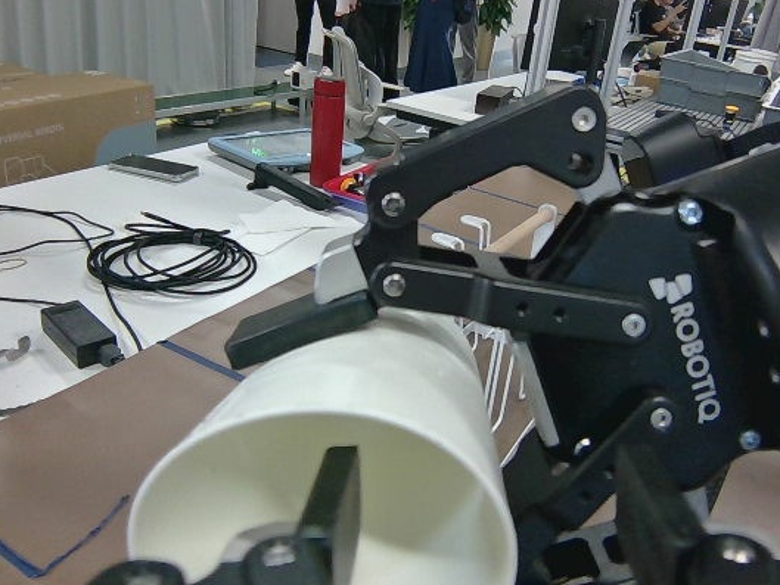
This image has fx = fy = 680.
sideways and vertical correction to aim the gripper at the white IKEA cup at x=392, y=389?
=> The move is 0.9 in left and 1.2 in up.
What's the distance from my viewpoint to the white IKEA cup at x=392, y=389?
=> Depth: 5.3 in.
